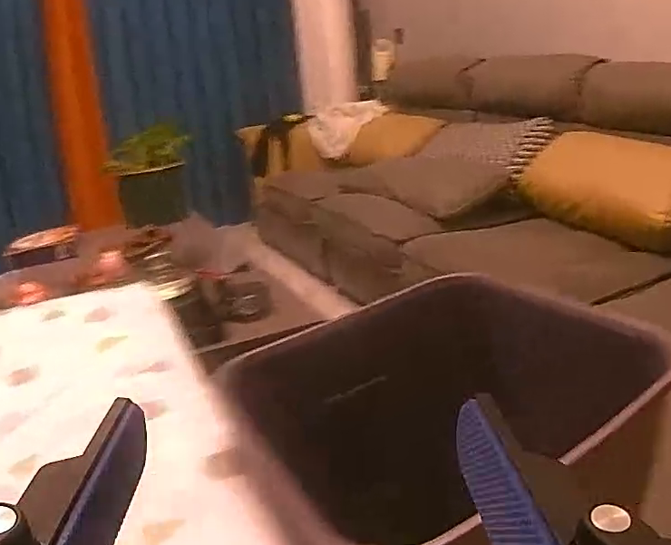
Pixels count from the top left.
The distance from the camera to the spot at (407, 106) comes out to two hundred seventy-eight centimetres.
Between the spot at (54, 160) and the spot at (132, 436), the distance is three hundred twenty-four centimetres.
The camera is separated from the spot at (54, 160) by two hundred eighty-six centimetres.
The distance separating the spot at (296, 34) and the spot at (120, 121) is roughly one hundred nineteen centimetres.
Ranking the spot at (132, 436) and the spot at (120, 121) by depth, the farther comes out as the spot at (120, 121).
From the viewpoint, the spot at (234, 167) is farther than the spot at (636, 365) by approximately three hundred five centimetres.
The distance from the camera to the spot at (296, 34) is three hundred twenty-two centimetres.
